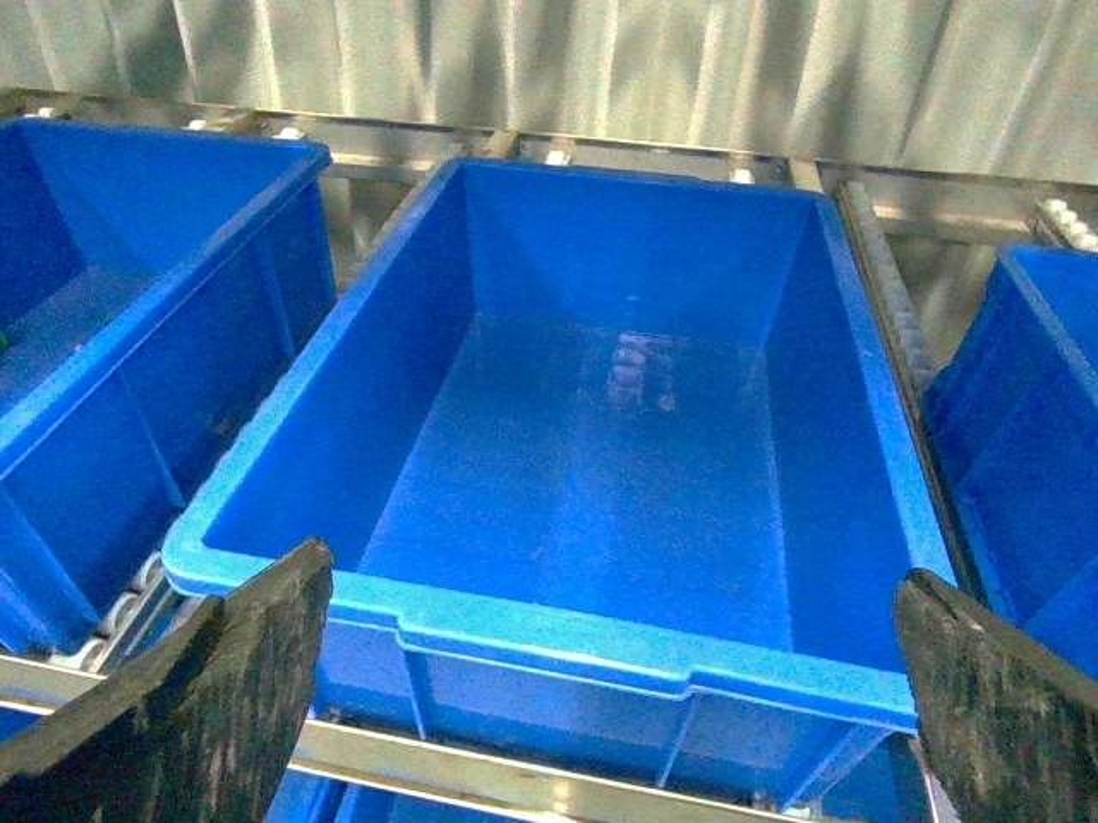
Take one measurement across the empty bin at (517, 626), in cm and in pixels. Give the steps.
Real size: about 35.0 cm
Edges: (275, 390), (938, 532)
Size in pixels = sqrt((938 - 275)^2 + (532 - 390)^2) = 678 px
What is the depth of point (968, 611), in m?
0.088
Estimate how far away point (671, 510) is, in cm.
54.9
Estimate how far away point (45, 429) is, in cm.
36.6
